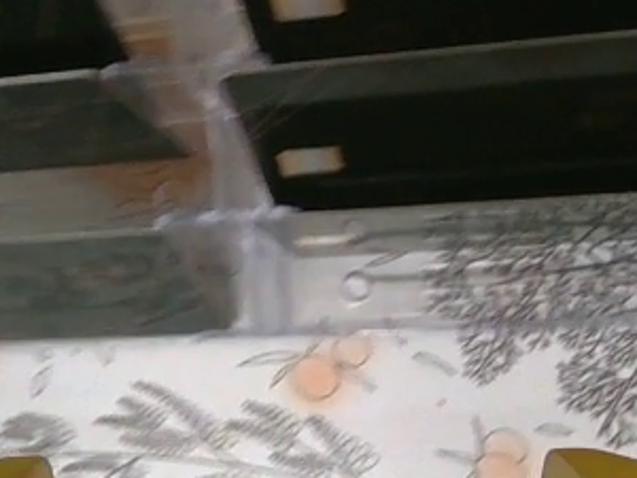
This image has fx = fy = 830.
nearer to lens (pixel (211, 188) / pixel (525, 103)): Pixel (525, 103)
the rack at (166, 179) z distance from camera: 20.7cm
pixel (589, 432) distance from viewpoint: 19.5cm
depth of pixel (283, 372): 20.5cm
